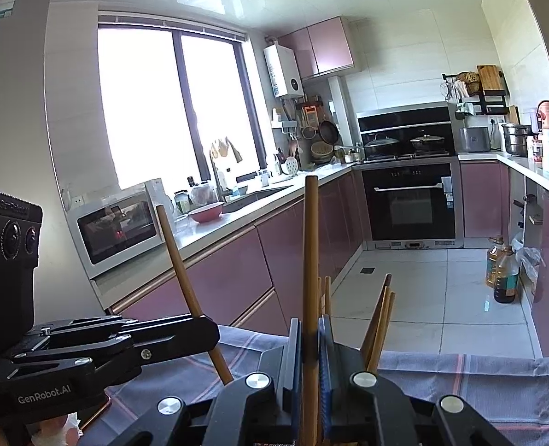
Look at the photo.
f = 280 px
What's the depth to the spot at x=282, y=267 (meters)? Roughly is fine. roughly 1.39 meters
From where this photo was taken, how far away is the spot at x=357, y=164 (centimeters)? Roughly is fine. roughly 231 centimeters
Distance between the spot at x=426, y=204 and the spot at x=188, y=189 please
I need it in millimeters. roughly 1791 millimeters
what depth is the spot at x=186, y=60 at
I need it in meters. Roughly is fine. roughly 1.79 meters
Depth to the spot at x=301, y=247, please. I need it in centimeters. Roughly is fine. roughly 158 centimeters
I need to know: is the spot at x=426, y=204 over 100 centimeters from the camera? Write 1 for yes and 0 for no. 1
